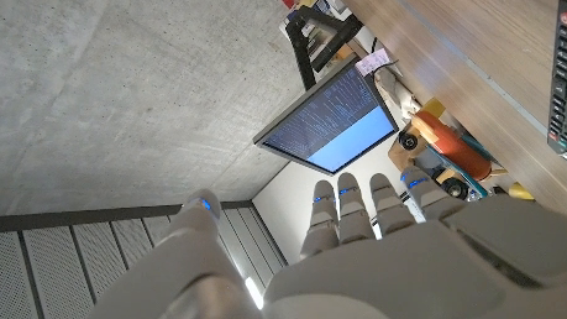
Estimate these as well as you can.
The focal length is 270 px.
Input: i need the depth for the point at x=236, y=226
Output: 237.2 centimetres
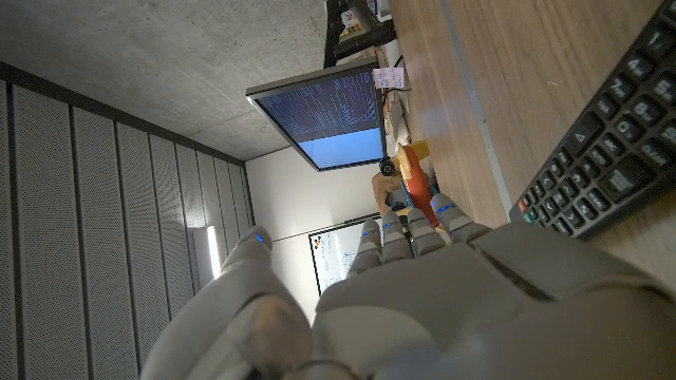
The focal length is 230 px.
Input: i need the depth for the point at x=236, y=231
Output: 216.4 centimetres
